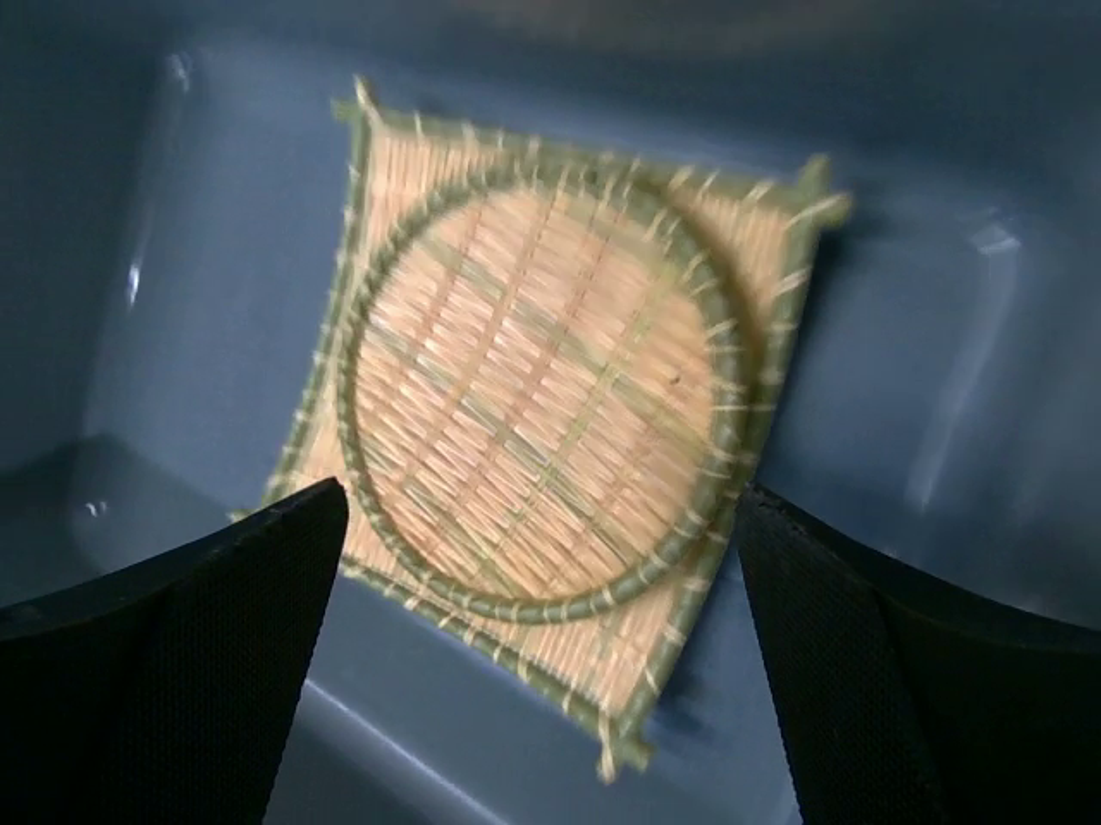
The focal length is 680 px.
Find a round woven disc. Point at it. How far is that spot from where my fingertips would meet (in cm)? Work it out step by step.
Where the fingertips would meet: at (538, 494), depth ≈ 14.9 cm
Round woven disc: at (541, 399), depth ≈ 24.8 cm
Forward = object depth − fingertip depth = 24.8 − 14.9 = 9.9 cm
Right of the fingertips ≈ -0.3 cm
Down from the fingertips ≈ -2.2 cm
Total distance = √(forward² + right² + down²) = √(9.9² + (-0.3)² + (-2.2)²) = 10.1 cm
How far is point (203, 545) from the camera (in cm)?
10.1
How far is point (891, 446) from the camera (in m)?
0.219
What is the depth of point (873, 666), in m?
0.082
